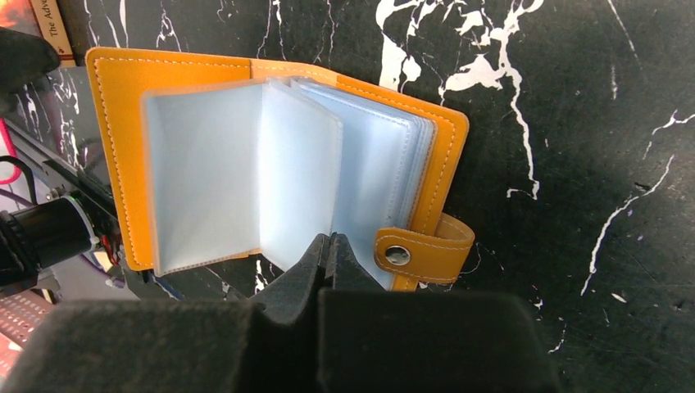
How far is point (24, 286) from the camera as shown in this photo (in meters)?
0.325

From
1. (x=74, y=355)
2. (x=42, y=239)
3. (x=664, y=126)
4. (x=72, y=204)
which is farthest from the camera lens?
(x=72, y=204)

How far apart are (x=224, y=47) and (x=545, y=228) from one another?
17.1cm

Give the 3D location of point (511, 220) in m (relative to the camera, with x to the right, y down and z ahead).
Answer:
(0.060, 0.008, 0.131)

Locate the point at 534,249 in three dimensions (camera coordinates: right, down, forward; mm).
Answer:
(69, 18, 130)

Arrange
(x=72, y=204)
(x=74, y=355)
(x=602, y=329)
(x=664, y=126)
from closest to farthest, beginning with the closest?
(x=74, y=355) → (x=664, y=126) → (x=602, y=329) → (x=72, y=204)

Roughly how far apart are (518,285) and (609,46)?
0.086 meters

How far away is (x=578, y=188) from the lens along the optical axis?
4.53 inches

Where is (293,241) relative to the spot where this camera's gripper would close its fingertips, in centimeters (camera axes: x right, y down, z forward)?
(-1.8, 0.2, 1.8)

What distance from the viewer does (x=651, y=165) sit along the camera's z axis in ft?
0.336

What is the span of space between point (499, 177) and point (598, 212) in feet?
0.106

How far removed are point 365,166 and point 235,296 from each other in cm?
19.0

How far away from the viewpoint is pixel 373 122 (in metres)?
0.128

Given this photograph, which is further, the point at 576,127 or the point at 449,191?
the point at 449,191

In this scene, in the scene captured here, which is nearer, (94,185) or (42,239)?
(42,239)

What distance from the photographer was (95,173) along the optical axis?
34.7cm

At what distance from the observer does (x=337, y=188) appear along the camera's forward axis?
0.466 ft

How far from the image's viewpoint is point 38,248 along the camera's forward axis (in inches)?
13.01

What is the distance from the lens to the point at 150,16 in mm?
209

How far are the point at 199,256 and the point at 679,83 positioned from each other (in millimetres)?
187

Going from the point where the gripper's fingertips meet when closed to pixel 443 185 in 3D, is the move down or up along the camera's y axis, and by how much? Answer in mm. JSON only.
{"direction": "up", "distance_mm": 23}

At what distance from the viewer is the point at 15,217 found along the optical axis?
0.331 metres

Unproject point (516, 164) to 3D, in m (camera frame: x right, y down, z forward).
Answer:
(0.059, -0.012, 0.123)

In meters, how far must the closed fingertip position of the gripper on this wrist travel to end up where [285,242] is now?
0.031

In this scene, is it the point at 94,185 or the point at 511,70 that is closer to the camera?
the point at 511,70

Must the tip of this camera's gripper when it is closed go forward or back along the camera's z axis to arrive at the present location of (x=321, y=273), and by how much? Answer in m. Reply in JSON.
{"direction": "back", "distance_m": 0.051}
